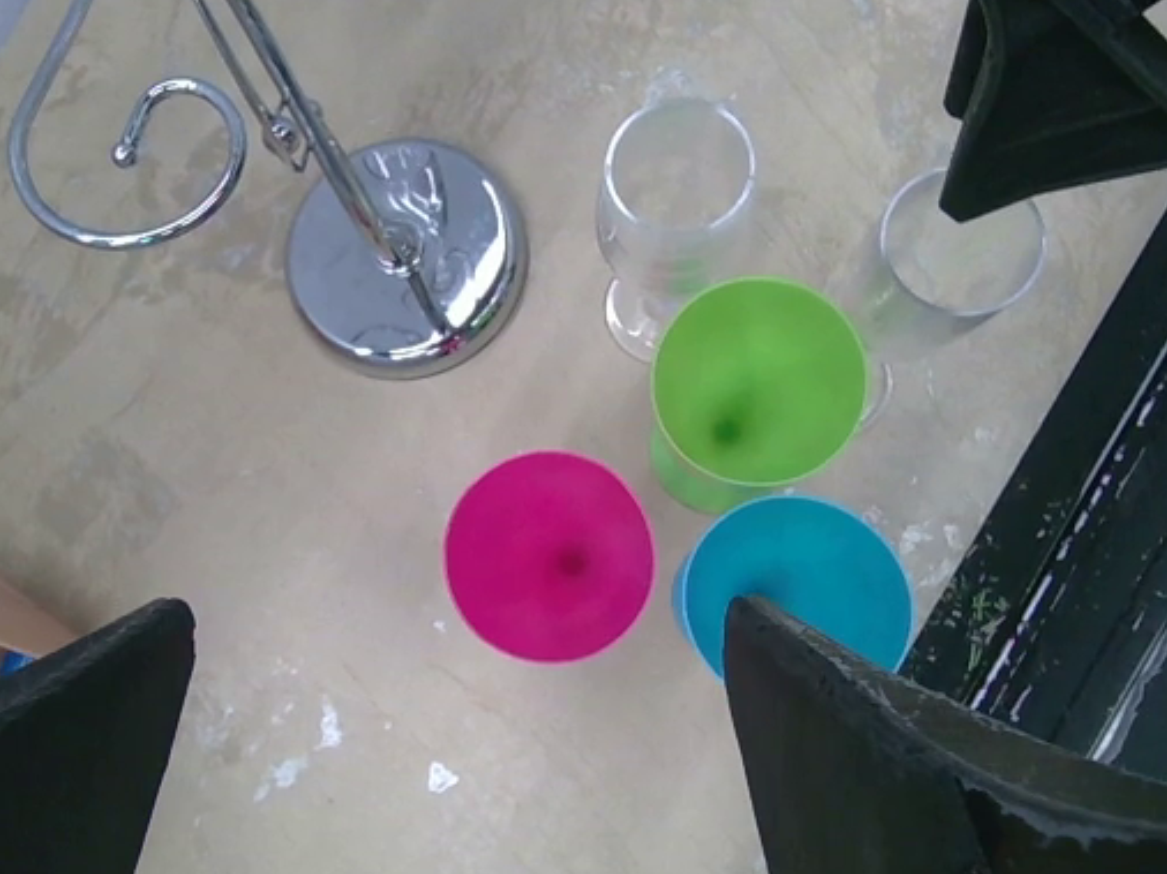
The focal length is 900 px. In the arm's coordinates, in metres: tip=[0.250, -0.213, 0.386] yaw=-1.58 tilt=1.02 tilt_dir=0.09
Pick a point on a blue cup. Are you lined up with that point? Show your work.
Blue cup: at (799, 552)
Going straight down, the gripper lands at: (564, 627)
Gap right in the image ≈ 0.099 m
Gap up in the image ≈ 0.032 m
Image right, in the arm's axes = (cos(yaw), sin(yaw)) = (cos(-1.58), sin(-1.58)) = (-0.009, -1.000)
Image up, in the arm's axes = (-sin(yaw), cos(yaw)) = (1.000, -0.009)
Move = gap right × image right + gap up × image up = 0.099 × (-0.009, -1.000) + 0.032 × (1.000, -0.009) = (0.031, -0.099) m
Goal = tip + move = (0.250, -0.213) + (0.031, -0.099) = (0.281, -0.312) m
Distance to move = √(0.031² + (-0.099)²) = 0.104 m
Lined up (within 0.02 m)? 0.104 ≥ 0.02, so no
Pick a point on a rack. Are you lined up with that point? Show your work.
Rack: at (409, 296)
Going straight down, the gripper lands at: (564, 627)
Gap right in the image ≈ -0.100 m
Gap up in the image ≈ 0.192 m
Image right, in the arm's axes = (cos(yaw), sin(yaw)) = (cos(-1.58), sin(-1.58)) = (-0.009, -1.000)
Image up, in the arm's axes = (-sin(yaw), cos(yaw)) = (1.000, -0.009)
Move = gap right × image right + gap up × image up = -0.100 × (-0.009, -1.000) + 0.192 × (1.000, -0.009) = (0.193, 0.098) m
Goal = tip + move = (0.250, -0.213) + (0.193, 0.098) = (0.443, -0.115) m
Distance to move = √(0.193² + 0.098²) = 0.216 m
Lined up (within 0.02 m)? 0.216 ≥ 0.02, so no
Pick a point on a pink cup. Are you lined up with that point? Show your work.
Pink cup: at (547, 552)
Going straight down, the gripper lands at: (564, 627)
Gap right in the image ≈ -0.006 m
Gap up in the image ≈ 0.030 m
Image right, in the arm's axes = (cos(yaw), sin(yaw)) = (cos(-1.58), sin(-1.58)) = (-0.009, -1.000)
Image up, in the arm's axes = (-sin(yaw), cos(yaw)) = (1.000, -0.009)
Move = gap right × image right + gap up × image up = -0.006 × (-0.009, -1.000) + 0.030 × (1.000, -0.009) = (0.030, 0.006) m
Goal = tip + move = (0.250, -0.213) + (0.030, 0.006) = (0.280, -0.207) m
Distance to move = √(0.030² + 0.006²) = 0.031 m
Lined up (within 0.02 m)? 0.031 ≥ 0.02, so no
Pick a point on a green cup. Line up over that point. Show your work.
Green cup: at (762, 365)
Going straight down, the gripper lands at: (564, 627)
Gap right in the image ≈ 0.088 m
Gap up in the image ≈ 0.118 m
Image right, in the arm's axes = (cos(yaw), sin(yaw)) = (cos(-1.58), sin(-1.58)) = (-0.009, -1.000)
Image up, in the arm's axes = (-sin(yaw), cos(yaw)) = (1.000, -0.009)
Move = gap right × image right + gap up × image up = 0.088 × (-0.009, -1.000) + 0.118 × (1.000, -0.009) = (0.117, -0.089) m
Goal = tip + move = (0.250, -0.213) + (0.117, -0.089) = (0.367, -0.302) m
Distance to move = √(0.117² + (-0.089)²) = 0.147 m
Lined up already (within 0.02 m)? 0.147 ≥ 0.02, so no
